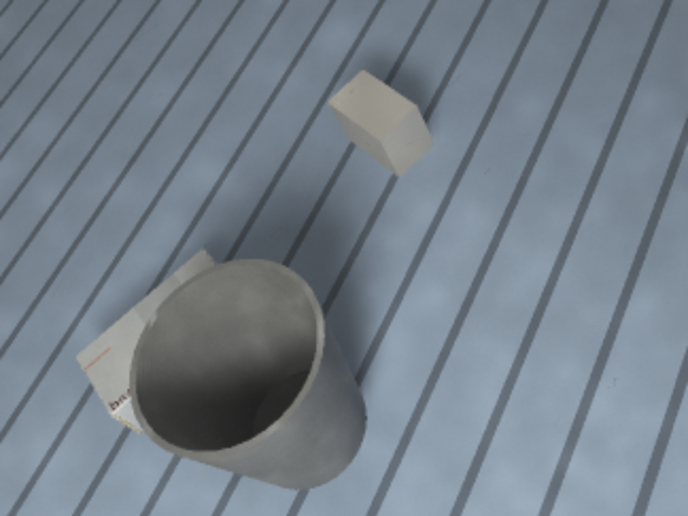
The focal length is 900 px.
Depth to the spot at (342, 504), please. Round it. From where the picture was taken, the spot at (342, 504) is about 43 cm away.
The spot at (147, 147) or the block at (381, 122): which one is nearer the camera? Depth-wise, of the spot at (147, 147) and the block at (381, 122), the nearer is the block at (381, 122).
How far away does the cup at (247, 376) sit from the point where this was shot? Round it. The camera's distance to the cup at (247, 376) comes out to 46 cm.
Which one's nearer, the spot at (589, 474) or the spot at (56, 260)? Between the spot at (589, 474) and the spot at (56, 260), the one that comes first in depth is the spot at (589, 474).
Which is closest to the camera between the spot at (298, 113) and the spot at (502, 389)? For the spot at (298, 113) versus the spot at (502, 389), closer to the camera is the spot at (502, 389).
Camera distance of the spot at (79, 495)? Round it. The picture puts the spot at (79, 495) at a depth of 49 cm.
Quick check: how far is the cup at (247, 376) from the block at (381, 122)? Round it. The vector from the cup at (247, 376) to the block at (381, 122) has a length of 15 cm.
